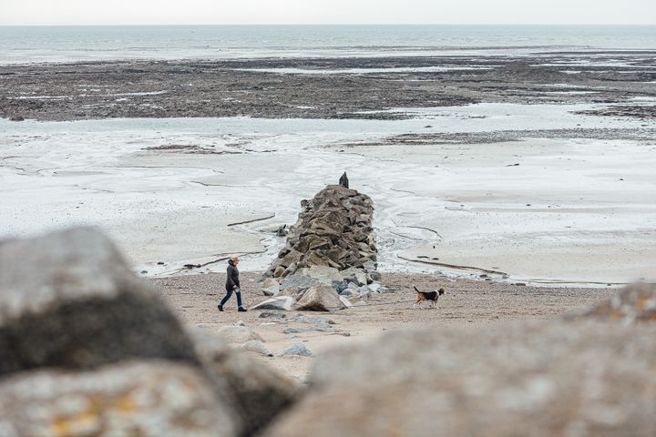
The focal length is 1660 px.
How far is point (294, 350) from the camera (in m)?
18.69
